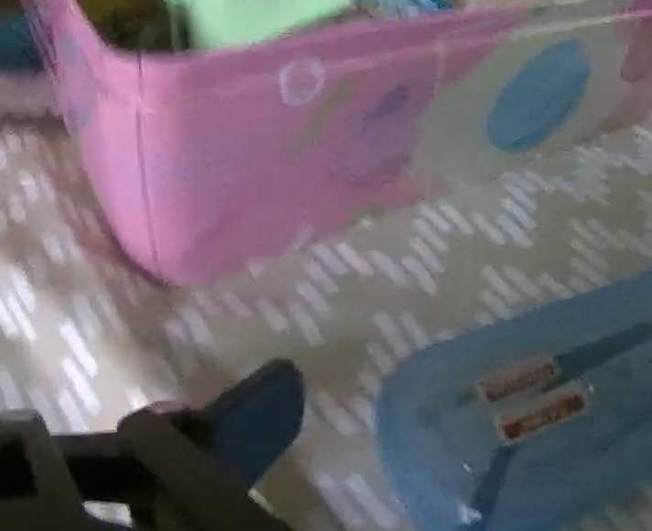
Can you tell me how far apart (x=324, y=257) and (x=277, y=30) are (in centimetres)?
9.2

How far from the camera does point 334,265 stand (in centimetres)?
20.6

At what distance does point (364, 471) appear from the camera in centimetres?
15.9

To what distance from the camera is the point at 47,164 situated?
0.743 ft

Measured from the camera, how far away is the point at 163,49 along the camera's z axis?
251 mm

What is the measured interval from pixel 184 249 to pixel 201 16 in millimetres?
114

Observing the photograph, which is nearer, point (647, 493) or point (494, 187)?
point (647, 493)

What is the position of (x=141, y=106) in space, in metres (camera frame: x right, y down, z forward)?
(-0.045, -0.036, 0.156)

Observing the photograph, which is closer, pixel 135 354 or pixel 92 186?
pixel 135 354

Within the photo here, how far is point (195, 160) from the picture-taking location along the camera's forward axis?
0.559 ft

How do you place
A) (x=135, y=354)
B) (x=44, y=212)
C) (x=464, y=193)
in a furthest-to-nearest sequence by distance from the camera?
(x=464, y=193) > (x=44, y=212) > (x=135, y=354)

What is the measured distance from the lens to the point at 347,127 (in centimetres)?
18.9

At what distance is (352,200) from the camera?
0.689 ft

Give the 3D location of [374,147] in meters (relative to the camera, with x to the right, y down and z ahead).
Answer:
(0.014, -0.035, 0.199)

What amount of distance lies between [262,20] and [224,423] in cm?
17.7

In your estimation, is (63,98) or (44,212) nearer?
(44,212)

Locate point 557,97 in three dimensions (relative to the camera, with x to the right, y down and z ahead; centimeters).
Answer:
(8.3, -6.1, 23.1)

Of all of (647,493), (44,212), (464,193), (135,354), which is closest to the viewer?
(647,493)

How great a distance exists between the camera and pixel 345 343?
0.185m

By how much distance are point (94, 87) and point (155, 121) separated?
2.3 centimetres

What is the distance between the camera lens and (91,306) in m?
0.184

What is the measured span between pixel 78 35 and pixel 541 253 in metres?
0.156

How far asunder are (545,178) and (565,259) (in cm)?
4.4
